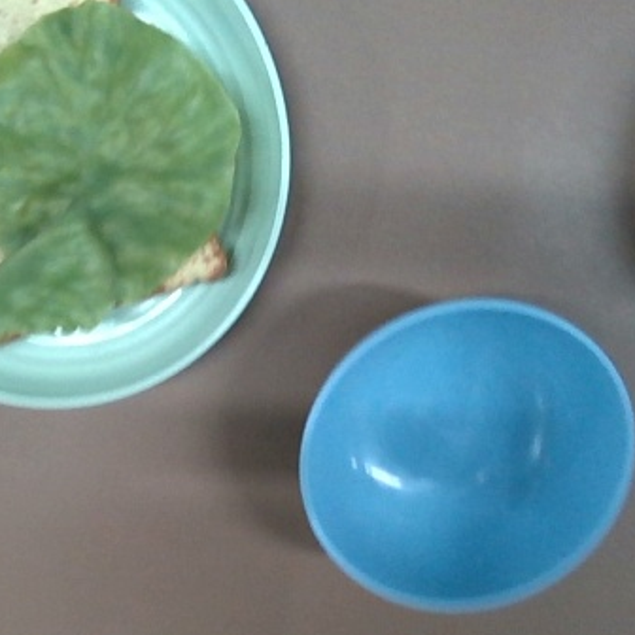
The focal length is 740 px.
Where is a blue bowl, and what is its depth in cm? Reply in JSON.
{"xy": [469, 458], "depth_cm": 34.5}
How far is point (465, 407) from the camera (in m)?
0.336
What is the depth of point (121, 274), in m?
0.291
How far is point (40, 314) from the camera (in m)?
0.291
